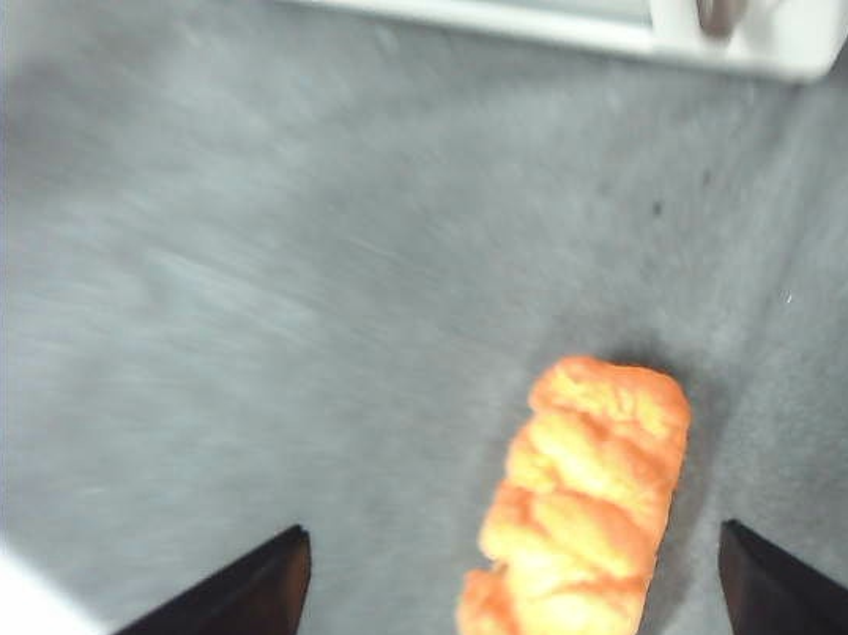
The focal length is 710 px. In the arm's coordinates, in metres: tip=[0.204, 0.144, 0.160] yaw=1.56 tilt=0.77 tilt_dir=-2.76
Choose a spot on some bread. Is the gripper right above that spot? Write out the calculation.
Bread: at (577, 520)
Spot straight below the gripper: (637, 579)
Error right in the picture ≈ -0.015 m
Error up in the picture ≈ 0.017 m
Picture right, in the arm's axes = (cos(yaw), sin(yaw)) = (cos(1.56), sin(1.56)) = (0.011, 1.000)
Picture up, in the arm's axes = (-sin(yaw), cos(yaw)) = (-1.000, 0.011)
Move = error right × picture right + error up × picture up = -0.015 × (0.011, 1.000) + 0.017 × (-1.000, 0.011) = (-0.017, -0.015) m
Goal = tip + move = (0.204, 0.144) + (-0.017, -0.015) = (0.187, 0.129) m
Distance to move = √((-0.017)² + (-0.015)²) = 0.023 m
Lined up (within 0.02 m)? 0.023 ≥ 0.02, so no
